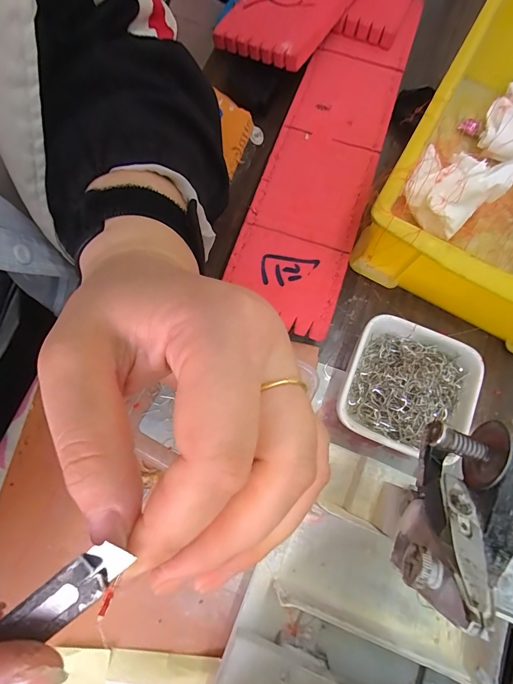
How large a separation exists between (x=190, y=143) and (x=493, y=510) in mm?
233

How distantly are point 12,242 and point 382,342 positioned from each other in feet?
0.844

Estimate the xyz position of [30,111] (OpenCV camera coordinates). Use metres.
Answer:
(-0.119, -0.121, 0.188)

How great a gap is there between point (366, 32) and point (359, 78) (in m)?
0.050

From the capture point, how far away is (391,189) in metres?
0.212

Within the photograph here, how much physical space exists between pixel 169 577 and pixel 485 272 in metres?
0.213

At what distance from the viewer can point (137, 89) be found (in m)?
0.195

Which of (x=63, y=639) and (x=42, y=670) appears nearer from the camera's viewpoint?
(x=42, y=670)

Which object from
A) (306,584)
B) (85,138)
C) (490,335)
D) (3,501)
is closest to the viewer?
(85,138)

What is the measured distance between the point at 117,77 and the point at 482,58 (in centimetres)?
33.0

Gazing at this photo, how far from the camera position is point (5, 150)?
0.191 meters

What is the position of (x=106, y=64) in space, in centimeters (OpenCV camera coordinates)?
(-8.2, -15.3, 19.5)

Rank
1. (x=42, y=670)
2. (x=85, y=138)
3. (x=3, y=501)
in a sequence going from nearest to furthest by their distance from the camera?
(x=42, y=670) < (x=85, y=138) < (x=3, y=501)

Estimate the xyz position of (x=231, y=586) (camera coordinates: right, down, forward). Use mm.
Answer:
(-16, 152, 221)

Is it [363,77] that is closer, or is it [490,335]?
[490,335]

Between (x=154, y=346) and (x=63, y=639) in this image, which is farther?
(x=63, y=639)

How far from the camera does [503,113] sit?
279mm

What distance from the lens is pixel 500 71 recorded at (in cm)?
33.2

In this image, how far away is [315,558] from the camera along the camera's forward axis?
0.682 feet

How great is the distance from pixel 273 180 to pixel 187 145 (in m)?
0.078

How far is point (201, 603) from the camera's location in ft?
0.722

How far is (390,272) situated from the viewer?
0.262 metres

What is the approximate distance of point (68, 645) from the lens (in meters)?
0.213
